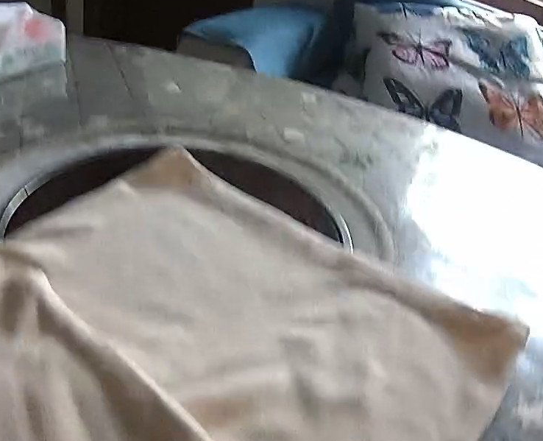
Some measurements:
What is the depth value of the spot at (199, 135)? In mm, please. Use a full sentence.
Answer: The camera sees the spot at (199, 135) at a depth of 483 mm.
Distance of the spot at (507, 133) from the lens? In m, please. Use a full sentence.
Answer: From where the picture was taken, the spot at (507, 133) is about 1.417 m away.
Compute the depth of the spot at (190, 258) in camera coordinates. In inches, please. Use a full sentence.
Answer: In this image, the depth of the spot at (190, 258) is roughly 12.9 in.
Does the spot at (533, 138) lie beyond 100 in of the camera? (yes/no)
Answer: no
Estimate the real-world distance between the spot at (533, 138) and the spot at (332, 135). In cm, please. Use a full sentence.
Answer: The straight-line distance between the spot at (533, 138) and the spot at (332, 135) is 114.1 cm.
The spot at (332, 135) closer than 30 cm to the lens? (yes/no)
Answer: no
